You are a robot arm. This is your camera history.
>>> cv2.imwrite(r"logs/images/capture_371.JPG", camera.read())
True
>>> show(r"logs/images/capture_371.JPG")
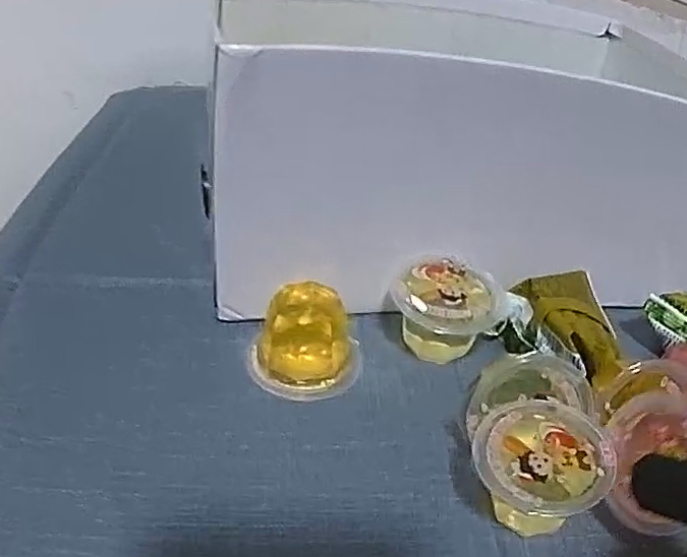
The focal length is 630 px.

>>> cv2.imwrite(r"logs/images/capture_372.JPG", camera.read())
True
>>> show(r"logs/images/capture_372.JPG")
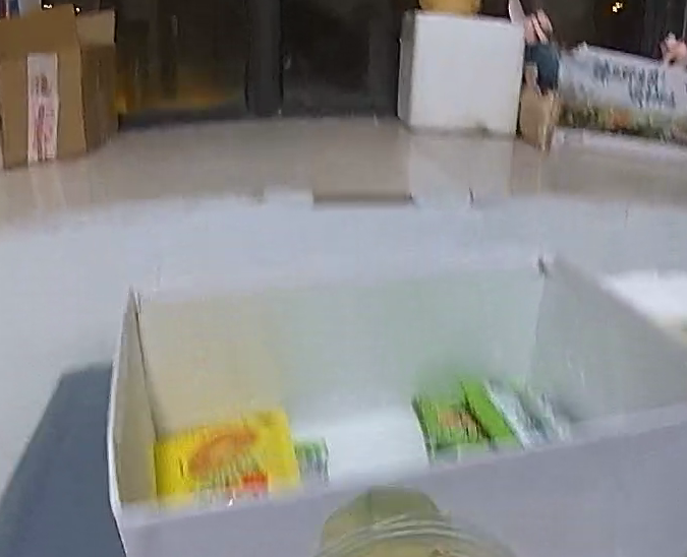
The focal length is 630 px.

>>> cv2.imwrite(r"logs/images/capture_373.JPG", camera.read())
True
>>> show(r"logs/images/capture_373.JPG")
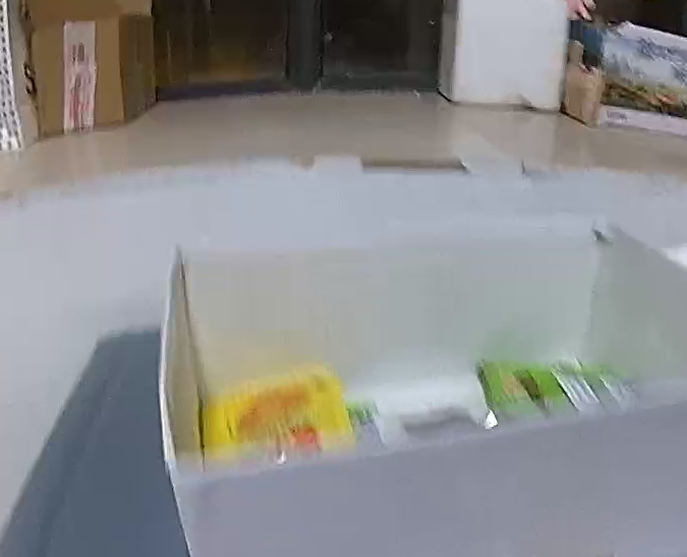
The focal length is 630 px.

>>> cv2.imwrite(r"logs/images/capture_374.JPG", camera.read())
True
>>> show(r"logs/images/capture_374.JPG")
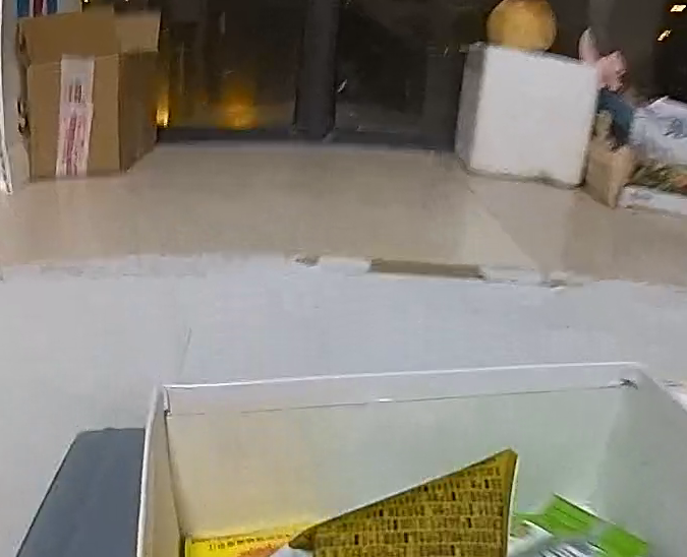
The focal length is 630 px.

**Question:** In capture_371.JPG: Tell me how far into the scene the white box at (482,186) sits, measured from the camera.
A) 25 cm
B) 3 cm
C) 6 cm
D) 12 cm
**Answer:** A

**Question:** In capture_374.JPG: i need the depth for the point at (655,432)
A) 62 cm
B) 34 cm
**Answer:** B

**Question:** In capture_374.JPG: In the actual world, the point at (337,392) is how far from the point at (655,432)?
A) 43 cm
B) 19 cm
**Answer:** B

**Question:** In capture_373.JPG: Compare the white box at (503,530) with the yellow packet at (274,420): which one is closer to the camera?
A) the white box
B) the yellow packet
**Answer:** A

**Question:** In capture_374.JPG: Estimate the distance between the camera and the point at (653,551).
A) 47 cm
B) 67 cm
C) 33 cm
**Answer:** C

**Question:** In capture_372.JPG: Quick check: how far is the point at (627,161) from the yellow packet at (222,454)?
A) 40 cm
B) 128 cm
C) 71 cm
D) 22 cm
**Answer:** C

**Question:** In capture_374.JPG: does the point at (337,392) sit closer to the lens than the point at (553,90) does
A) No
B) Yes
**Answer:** B

